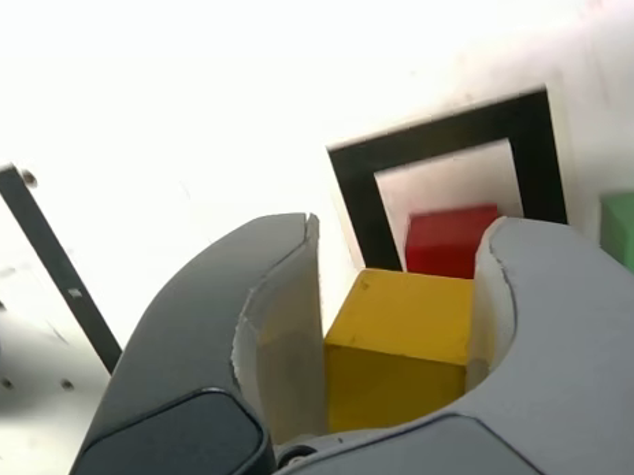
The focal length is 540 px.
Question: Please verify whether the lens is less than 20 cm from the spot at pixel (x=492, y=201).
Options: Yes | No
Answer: No

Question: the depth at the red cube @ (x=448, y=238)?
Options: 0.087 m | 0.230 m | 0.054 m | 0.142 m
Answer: 0.230 m

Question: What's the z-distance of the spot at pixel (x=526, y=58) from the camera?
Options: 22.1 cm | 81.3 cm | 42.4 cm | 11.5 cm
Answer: 22.1 cm

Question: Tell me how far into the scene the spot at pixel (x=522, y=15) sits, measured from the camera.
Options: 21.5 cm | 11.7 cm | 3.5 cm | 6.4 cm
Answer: 21.5 cm

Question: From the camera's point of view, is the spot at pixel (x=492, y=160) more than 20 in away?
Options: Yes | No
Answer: No

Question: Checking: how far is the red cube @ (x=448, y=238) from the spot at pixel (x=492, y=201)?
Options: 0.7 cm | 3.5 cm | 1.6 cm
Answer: 3.5 cm

